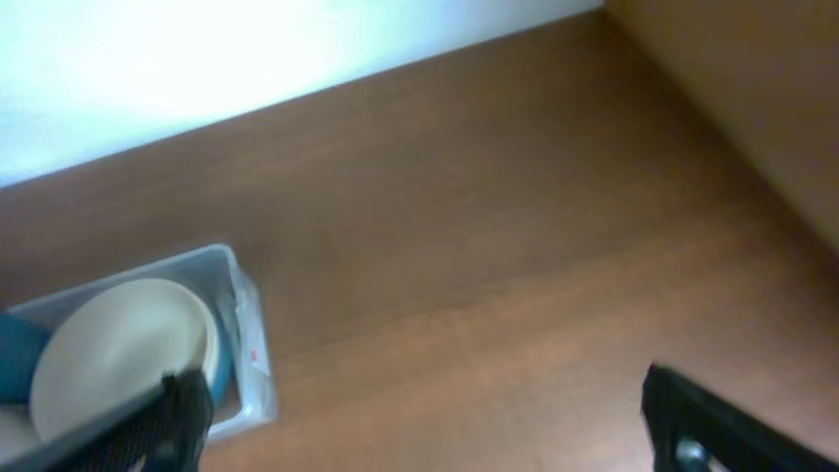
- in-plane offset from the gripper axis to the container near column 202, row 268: left by 23.4cm and down by 15.3cm
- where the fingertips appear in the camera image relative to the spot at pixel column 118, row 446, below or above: above
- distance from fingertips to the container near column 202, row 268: 43.2cm
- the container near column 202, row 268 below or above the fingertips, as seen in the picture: above
